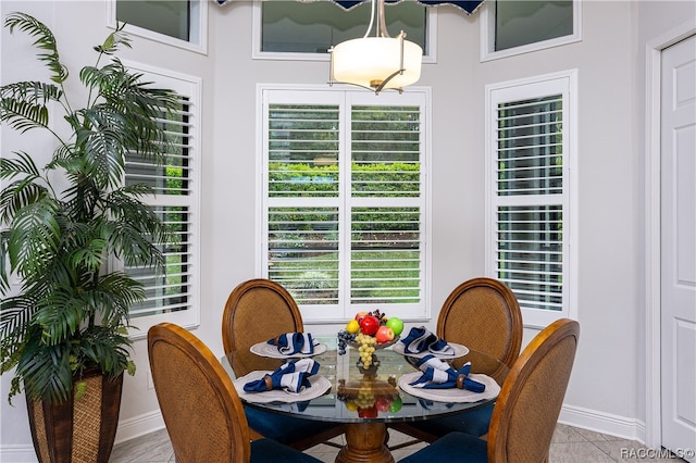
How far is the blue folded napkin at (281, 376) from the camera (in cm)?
174.9
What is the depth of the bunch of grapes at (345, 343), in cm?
219.7
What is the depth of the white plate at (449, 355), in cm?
234.5
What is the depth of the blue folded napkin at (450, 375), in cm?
179.8
